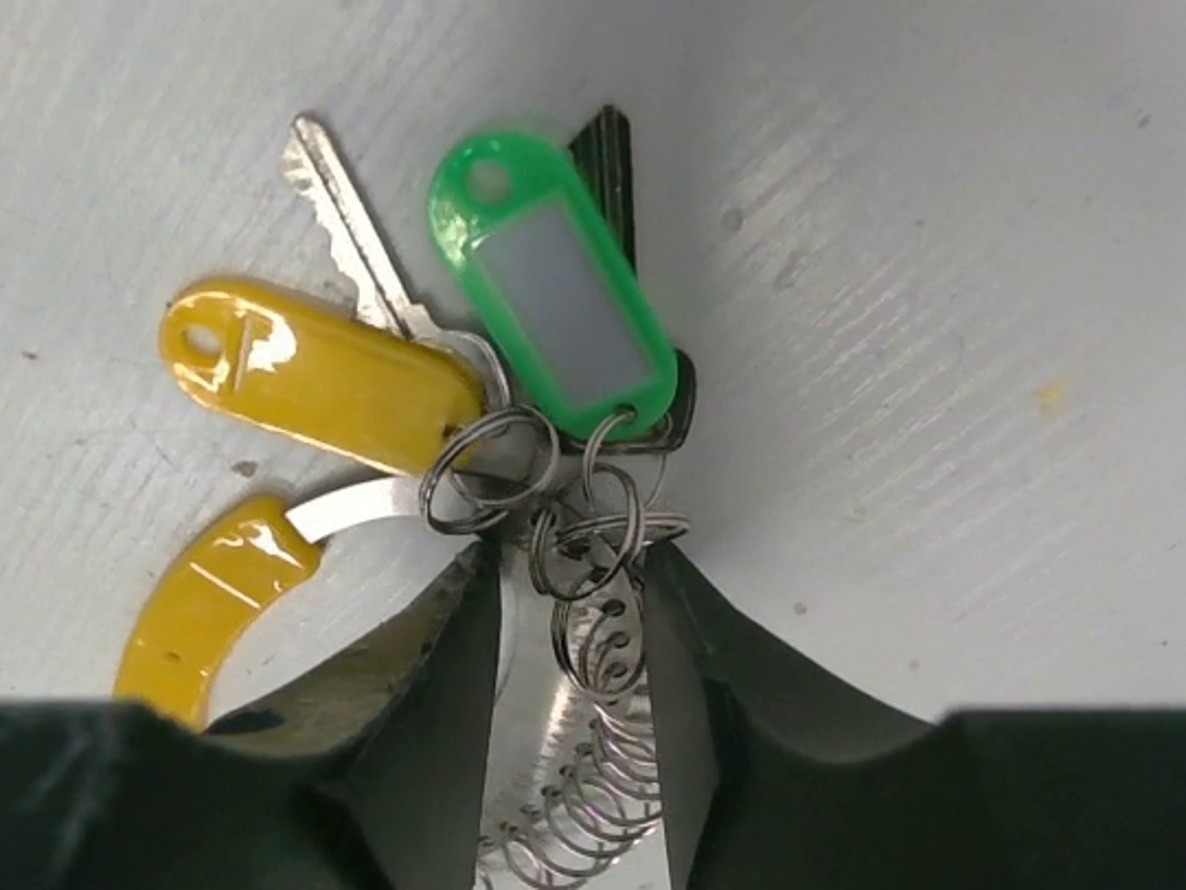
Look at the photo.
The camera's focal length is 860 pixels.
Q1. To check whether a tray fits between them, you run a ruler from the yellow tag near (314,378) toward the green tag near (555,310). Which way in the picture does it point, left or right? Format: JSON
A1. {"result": "right"}

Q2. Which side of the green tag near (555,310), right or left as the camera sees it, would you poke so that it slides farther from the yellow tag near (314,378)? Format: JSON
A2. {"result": "left"}

